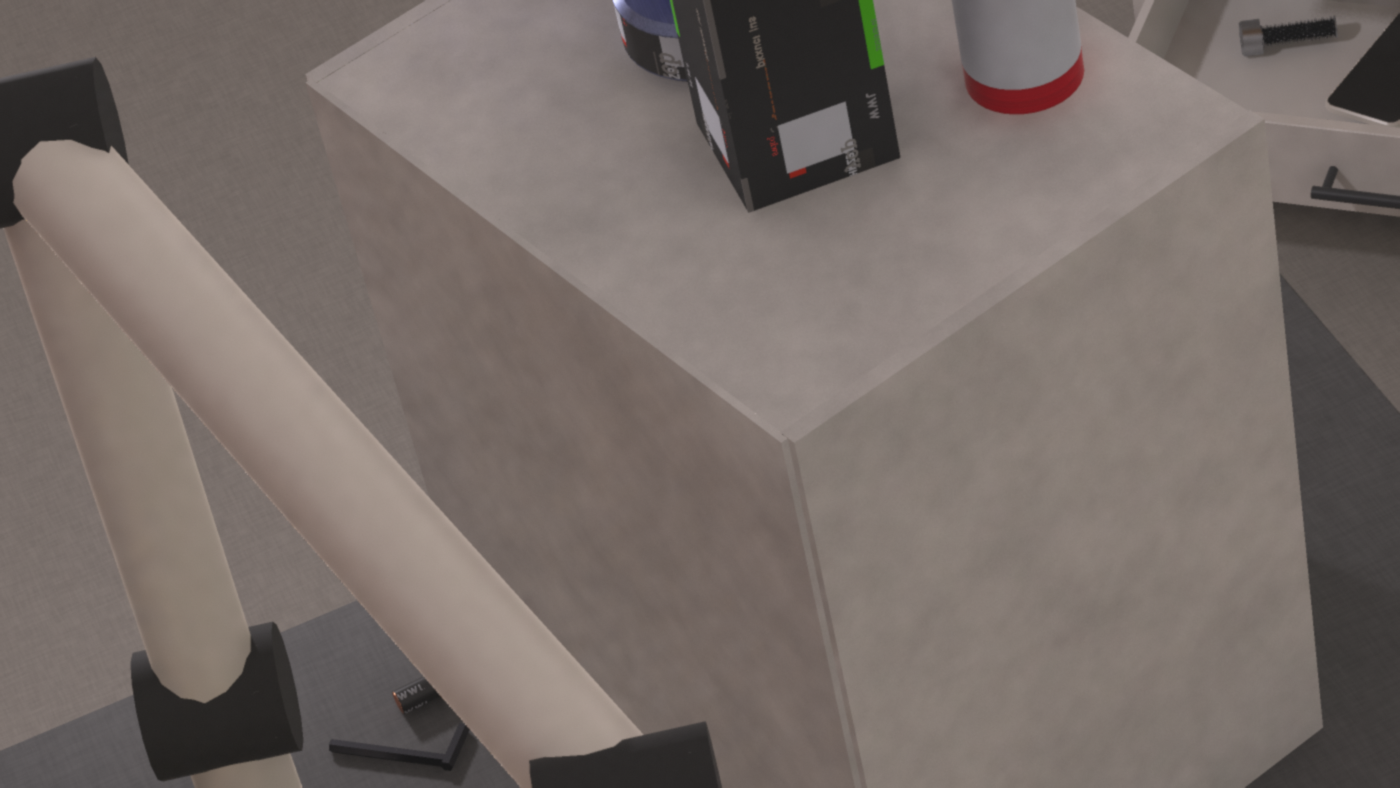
- Can you measure the surface at 1121,624 to the hex key located at 406,753?
a. 0.44m
b. 4.61m
c. 0.97m
d. 2.11m
- a.
- Can you measure the surface at 1099,719 to the surface at 526,10?
a. 0.62m
b. 0.22m
c. 0.44m
d. 0.31m
- c.
- Can you measure the surface at 1290,45 to the surface at 1361,521?
a. 4.41m
b. 1.41m
c. 0.80m
d. 2.49m
- b.
- Can you measure the surface at 1206,565 to the surface at 341,268?
a. 0.91m
b. 1.89m
- b.
- The surface at 1121,624 vs the surface at 1290,45, which is nearer the lens?
a. the surface at 1290,45
b. the surface at 1121,624
- b.
- I'd like the distance from the camera to the hex key located at 406,753.
a. 2.25m
b. 10.02m
c. 3.70m
d. 6.09m
- a.
- Does the surface at 341,268 appear closer to the camera than the surface at 1206,565 in this picture?
a. No
b. Yes
- a.
